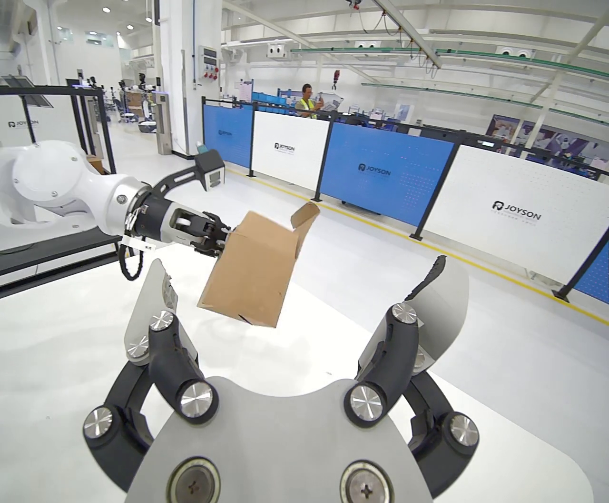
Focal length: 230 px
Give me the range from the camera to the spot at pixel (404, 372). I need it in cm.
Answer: 6.4 cm.
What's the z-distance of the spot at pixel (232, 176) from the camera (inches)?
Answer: 138.2 in.
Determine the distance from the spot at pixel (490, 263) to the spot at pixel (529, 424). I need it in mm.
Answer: 1636 mm.
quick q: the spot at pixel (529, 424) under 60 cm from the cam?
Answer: No.
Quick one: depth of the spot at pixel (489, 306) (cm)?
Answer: 164.0 cm.
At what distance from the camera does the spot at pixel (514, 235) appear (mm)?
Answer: 1967 mm.
